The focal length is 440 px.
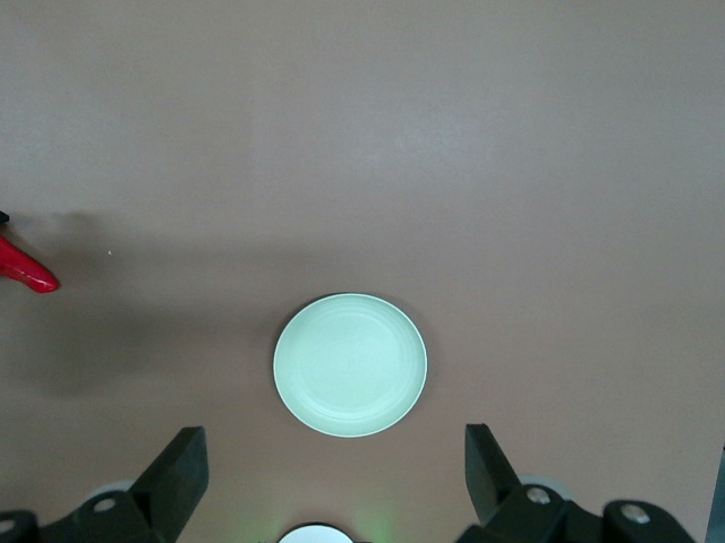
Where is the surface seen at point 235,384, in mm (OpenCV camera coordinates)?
(-198, 169, 665)

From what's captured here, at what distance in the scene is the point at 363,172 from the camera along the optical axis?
60.9 cm

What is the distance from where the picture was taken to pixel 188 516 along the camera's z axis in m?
0.132

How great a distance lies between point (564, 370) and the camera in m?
0.680

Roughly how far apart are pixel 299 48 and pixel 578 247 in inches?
18.91

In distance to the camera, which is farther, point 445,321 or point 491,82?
point 445,321

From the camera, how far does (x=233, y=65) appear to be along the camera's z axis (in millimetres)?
574

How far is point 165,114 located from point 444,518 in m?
0.755

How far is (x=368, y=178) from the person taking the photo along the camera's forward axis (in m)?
0.610

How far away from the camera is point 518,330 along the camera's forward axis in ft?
2.178

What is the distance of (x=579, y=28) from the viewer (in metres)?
0.580

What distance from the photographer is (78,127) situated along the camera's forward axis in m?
0.583

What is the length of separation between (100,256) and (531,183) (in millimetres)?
622

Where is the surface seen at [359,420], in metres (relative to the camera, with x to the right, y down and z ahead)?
(-0.009, 0.225, 0.671)

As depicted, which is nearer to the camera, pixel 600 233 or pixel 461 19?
pixel 461 19

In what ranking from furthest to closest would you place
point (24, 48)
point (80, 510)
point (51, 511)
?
point (51, 511) → point (24, 48) → point (80, 510)

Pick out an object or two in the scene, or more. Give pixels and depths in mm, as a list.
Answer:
- green plate [350, 365]: 658 mm

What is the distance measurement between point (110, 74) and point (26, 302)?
0.347 meters
